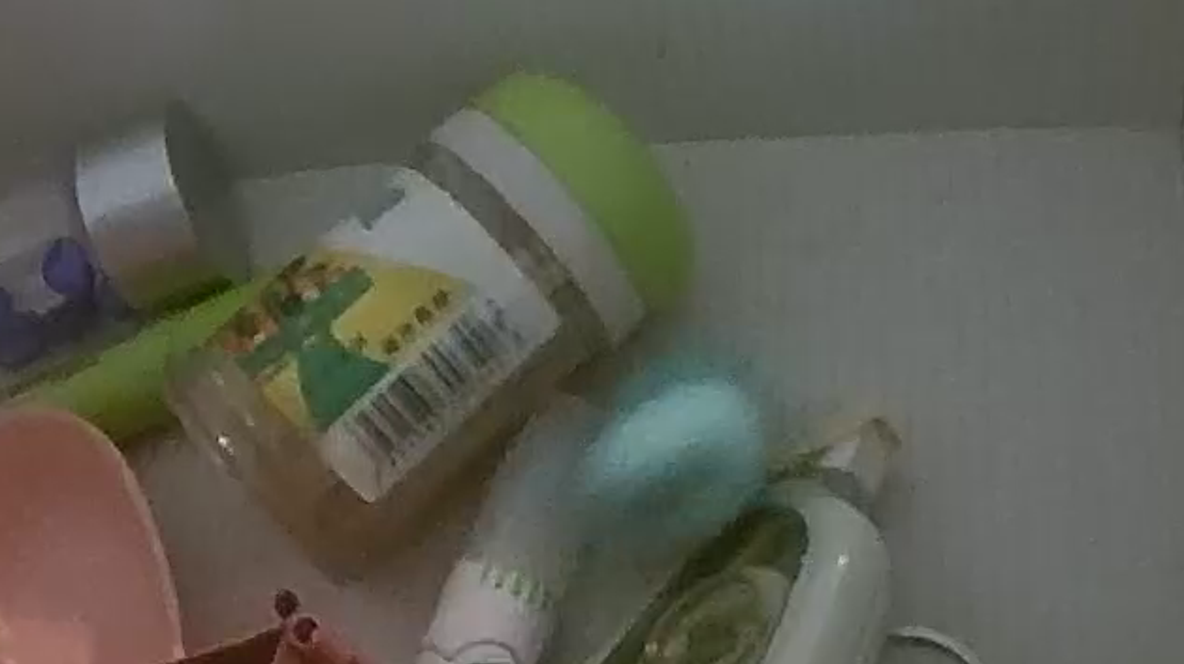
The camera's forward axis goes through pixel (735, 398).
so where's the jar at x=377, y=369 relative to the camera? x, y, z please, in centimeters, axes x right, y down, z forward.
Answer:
[-4.4, -0.2, 20.3]
